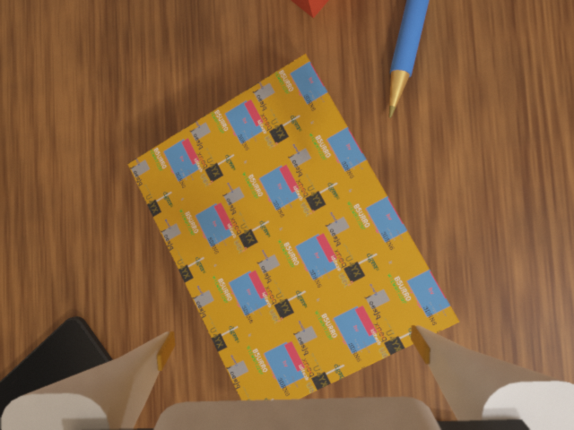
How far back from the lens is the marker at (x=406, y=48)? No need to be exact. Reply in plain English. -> The marker at (x=406, y=48) is at a depth of 31 centimeters.
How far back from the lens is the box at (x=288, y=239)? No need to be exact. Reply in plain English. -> The box at (x=288, y=239) is at a depth of 29 centimeters.
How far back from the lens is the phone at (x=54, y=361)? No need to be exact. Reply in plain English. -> The phone at (x=54, y=361) is at a depth of 36 centimeters.
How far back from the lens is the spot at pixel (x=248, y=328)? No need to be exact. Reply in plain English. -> The spot at pixel (x=248, y=328) is at a depth of 29 centimeters.
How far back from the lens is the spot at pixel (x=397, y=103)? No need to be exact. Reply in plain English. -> The spot at pixel (x=397, y=103) is at a depth of 32 centimeters.
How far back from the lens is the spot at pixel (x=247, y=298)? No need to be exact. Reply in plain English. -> The spot at pixel (x=247, y=298) is at a depth of 29 centimeters.
